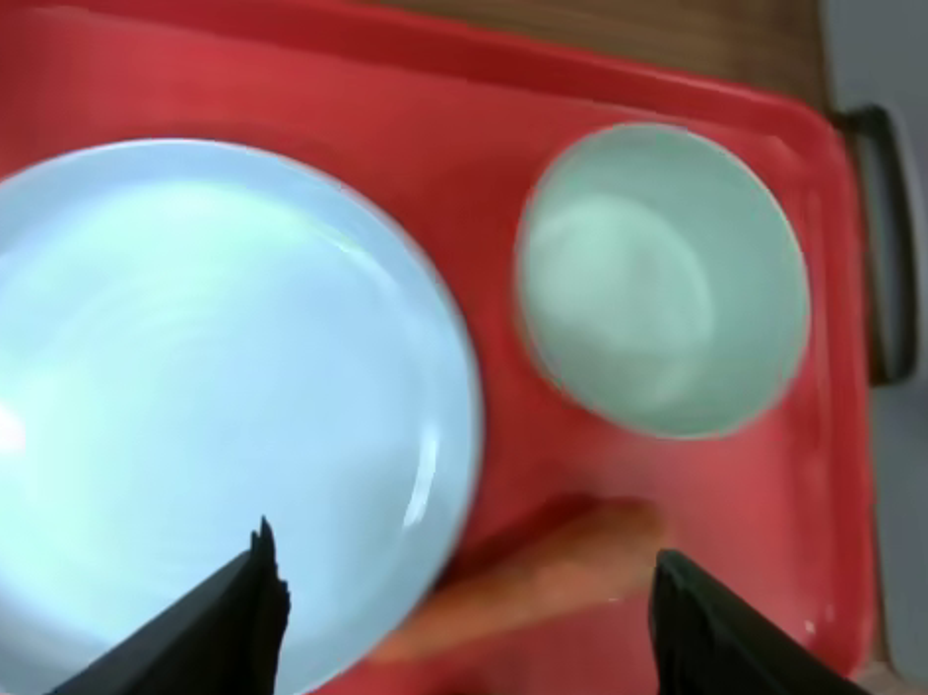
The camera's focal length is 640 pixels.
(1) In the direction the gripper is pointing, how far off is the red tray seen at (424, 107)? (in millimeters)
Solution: 203 millimeters
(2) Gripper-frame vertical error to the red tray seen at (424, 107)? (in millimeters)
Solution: Up 49 millimeters
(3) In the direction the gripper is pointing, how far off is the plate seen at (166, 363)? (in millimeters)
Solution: 120 millimeters
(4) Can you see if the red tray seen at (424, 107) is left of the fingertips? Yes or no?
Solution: Yes
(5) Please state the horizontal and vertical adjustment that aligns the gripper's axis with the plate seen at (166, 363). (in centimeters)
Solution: Left 10.1 centimeters; down 2.4 centimeters
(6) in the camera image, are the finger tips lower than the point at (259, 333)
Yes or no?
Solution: Yes
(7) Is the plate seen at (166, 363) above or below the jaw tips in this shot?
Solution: Above
